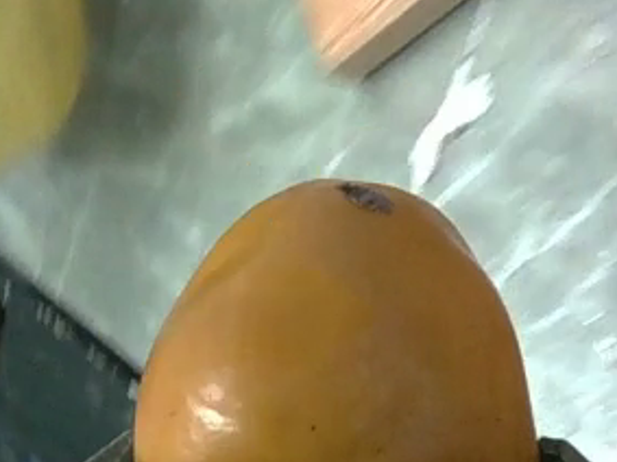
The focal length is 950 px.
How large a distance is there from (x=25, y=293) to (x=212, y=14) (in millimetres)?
145

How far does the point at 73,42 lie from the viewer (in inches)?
13.40

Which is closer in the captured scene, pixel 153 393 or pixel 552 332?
pixel 153 393

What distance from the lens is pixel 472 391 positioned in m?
0.11

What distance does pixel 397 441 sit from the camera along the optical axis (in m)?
0.11

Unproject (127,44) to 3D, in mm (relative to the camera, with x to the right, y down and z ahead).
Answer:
(-64, -66, 357)

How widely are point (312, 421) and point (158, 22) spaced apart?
261mm

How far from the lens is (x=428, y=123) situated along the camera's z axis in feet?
0.86

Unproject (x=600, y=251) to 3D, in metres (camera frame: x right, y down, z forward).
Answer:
(0.071, 0.005, 0.224)

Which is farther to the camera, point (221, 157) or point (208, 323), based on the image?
point (221, 157)

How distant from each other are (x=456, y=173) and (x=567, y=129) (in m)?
0.03

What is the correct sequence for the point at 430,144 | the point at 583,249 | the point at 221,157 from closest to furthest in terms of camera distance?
1. the point at 583,249
2. the point at 430,144
3. the point at 221,157

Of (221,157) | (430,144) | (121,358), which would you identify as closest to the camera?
(430,144)

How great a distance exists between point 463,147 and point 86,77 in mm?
175

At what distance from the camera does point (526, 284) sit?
23.8 cm

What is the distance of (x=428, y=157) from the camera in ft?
0.86

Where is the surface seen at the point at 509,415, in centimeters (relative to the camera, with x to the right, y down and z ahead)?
(2.5, 2.3, 11.5)

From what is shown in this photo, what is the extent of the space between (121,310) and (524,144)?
0.572 ft

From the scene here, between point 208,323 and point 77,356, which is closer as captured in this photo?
point 208,323

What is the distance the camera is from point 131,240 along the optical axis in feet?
1.15

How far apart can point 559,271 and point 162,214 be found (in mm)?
157

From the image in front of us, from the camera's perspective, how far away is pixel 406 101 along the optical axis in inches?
10.56

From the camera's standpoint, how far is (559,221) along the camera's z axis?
0.765 feet
